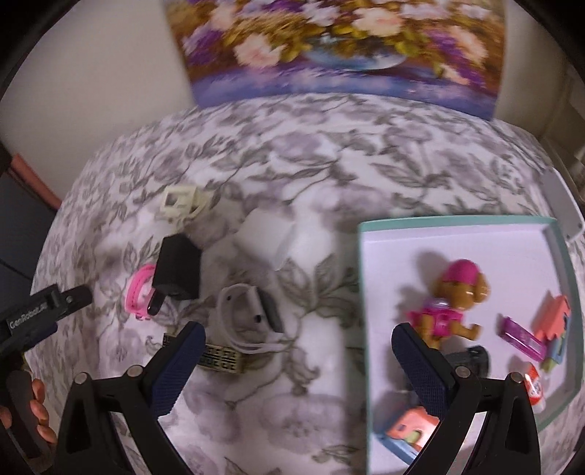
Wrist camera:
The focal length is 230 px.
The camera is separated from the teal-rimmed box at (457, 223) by 16 cm.
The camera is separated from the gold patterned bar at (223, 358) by 15 cm.
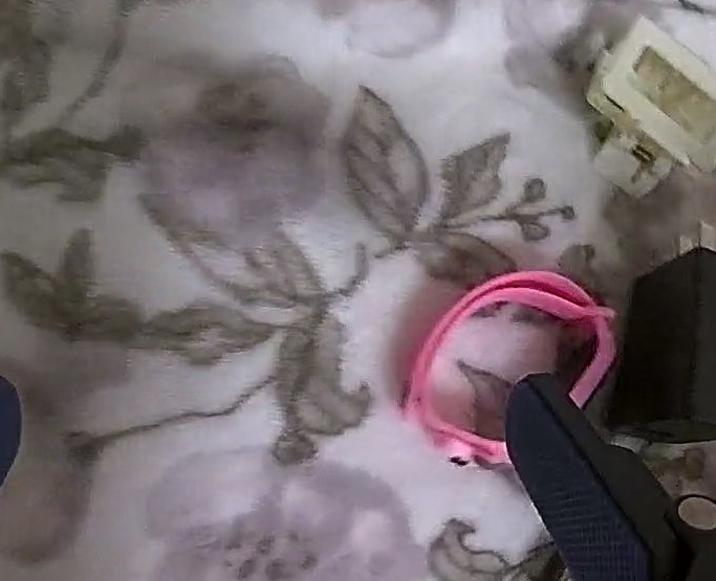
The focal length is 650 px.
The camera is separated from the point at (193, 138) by 19 cm.
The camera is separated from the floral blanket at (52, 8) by 19 cm.
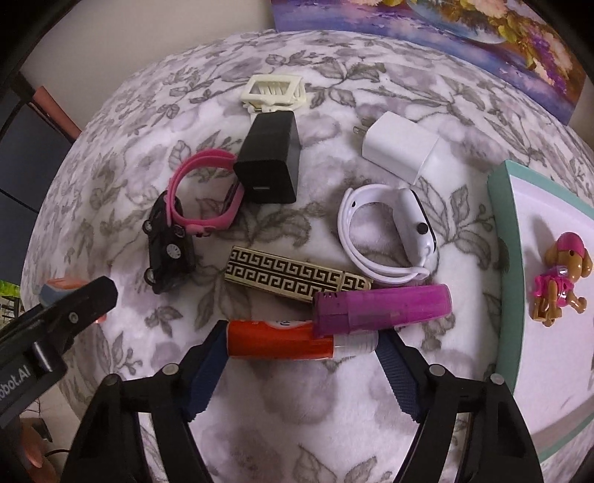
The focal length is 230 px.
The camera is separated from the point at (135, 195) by 17 cm.
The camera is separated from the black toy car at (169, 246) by 12 cm.
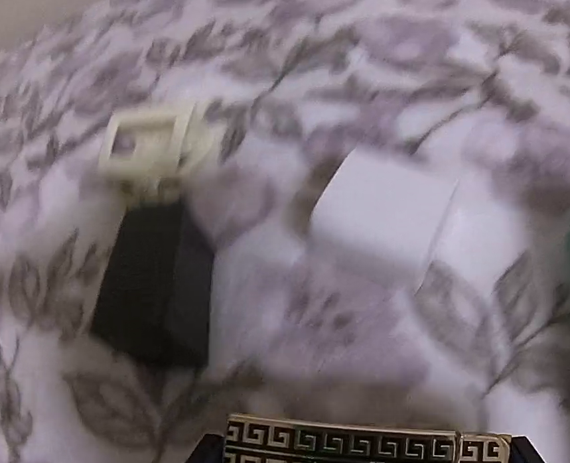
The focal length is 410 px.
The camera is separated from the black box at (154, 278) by 12 cm.
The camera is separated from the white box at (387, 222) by 13 cm.
